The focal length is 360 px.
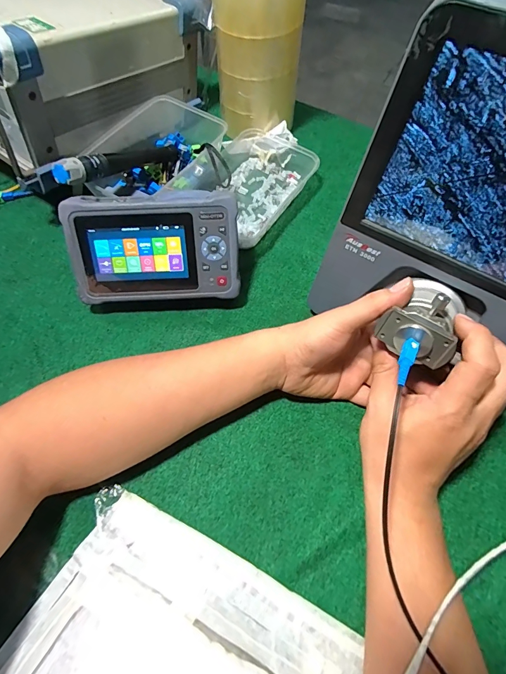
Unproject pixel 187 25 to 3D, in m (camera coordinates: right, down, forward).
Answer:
(-0.082, -0.391, 0.421)

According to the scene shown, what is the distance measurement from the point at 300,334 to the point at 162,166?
0.326 meters

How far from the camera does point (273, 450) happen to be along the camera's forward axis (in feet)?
1.123

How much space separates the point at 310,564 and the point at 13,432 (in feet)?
0.831

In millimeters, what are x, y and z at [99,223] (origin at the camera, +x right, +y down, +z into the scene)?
(-150, -112, 339)

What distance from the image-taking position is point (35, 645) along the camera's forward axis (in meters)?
0.272

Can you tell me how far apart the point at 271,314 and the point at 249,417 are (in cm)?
11.6

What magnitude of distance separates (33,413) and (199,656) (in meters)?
0.202

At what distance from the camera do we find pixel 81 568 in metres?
0.295

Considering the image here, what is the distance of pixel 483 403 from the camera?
270 mm

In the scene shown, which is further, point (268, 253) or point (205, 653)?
point (268, 253)

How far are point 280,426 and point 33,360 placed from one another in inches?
10.36

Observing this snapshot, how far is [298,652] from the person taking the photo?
277 mm

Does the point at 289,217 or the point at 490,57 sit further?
the point at 289,217

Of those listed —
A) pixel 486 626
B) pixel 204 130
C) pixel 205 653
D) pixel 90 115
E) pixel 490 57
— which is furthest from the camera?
pixel 204 130

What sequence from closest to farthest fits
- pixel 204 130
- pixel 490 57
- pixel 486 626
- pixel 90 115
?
pixel 490 57 → pixel 486 626 → pixel 90 115 → pixel 204 130

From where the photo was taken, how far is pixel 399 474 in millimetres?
281

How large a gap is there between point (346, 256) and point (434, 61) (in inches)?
5.88

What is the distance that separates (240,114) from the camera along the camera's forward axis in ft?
1.575

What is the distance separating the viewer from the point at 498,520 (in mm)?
323

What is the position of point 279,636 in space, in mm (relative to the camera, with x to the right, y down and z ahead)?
(19, 218, 280)

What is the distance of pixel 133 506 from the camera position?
31.5 cm
